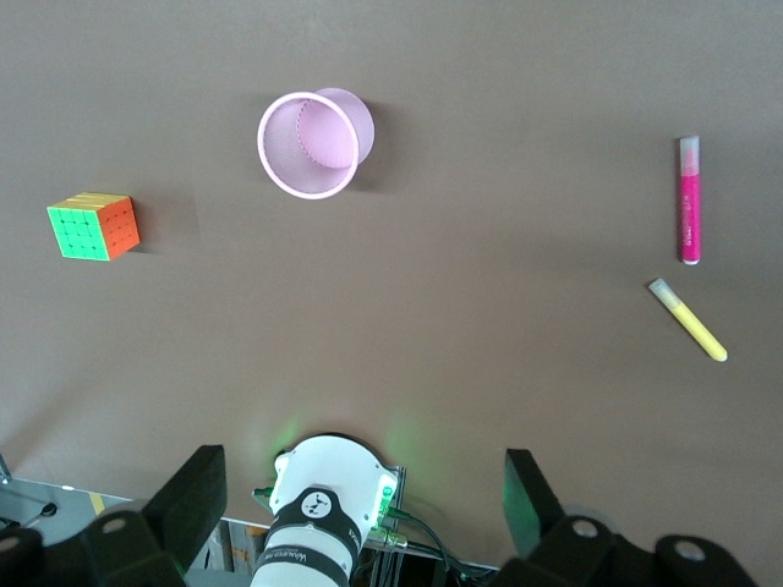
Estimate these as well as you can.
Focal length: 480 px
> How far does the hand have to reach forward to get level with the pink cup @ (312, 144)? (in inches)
around 13.6 in
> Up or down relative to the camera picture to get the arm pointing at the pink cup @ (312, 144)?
up
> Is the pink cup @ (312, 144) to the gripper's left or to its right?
left
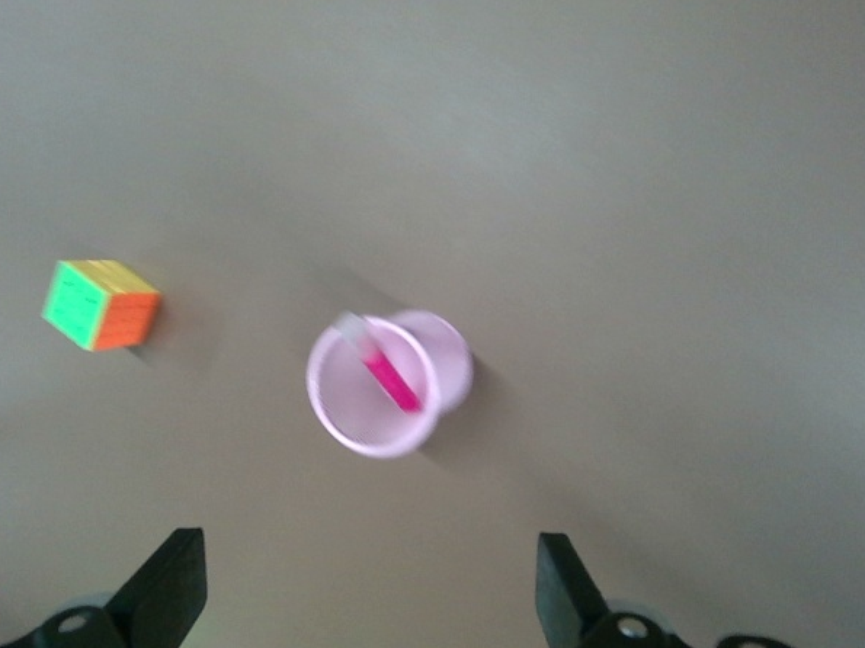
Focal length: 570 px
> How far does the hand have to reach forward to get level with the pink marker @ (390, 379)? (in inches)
around 9.3 in
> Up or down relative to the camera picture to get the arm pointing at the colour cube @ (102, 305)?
up
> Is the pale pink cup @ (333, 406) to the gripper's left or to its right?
left
